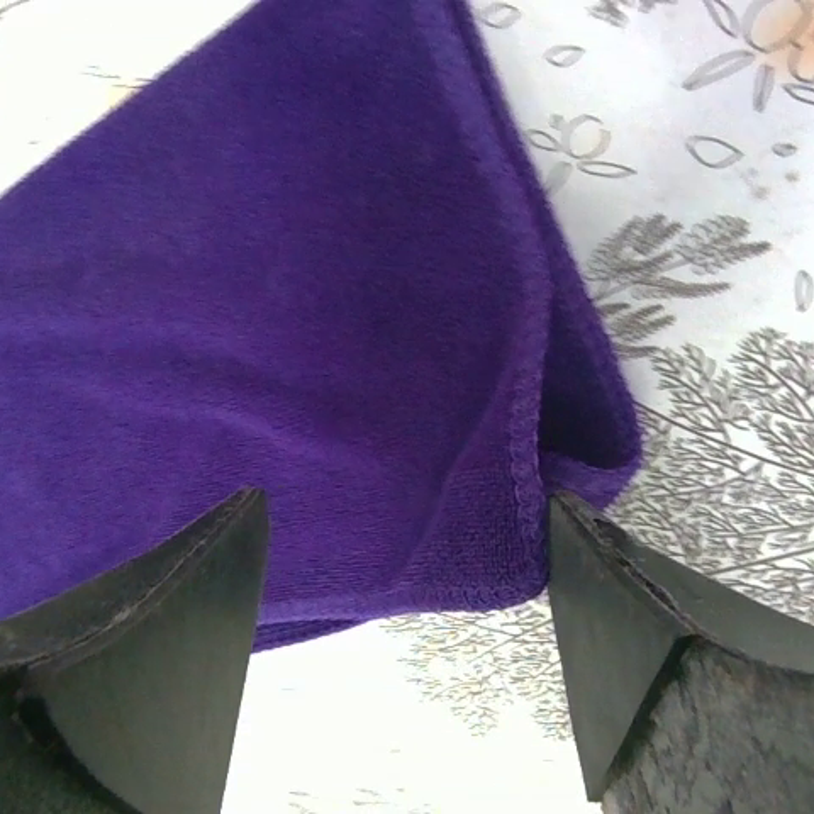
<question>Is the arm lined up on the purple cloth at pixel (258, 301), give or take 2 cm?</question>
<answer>no</answer>
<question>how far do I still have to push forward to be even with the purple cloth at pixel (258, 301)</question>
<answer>about 5.9 cm</answer>
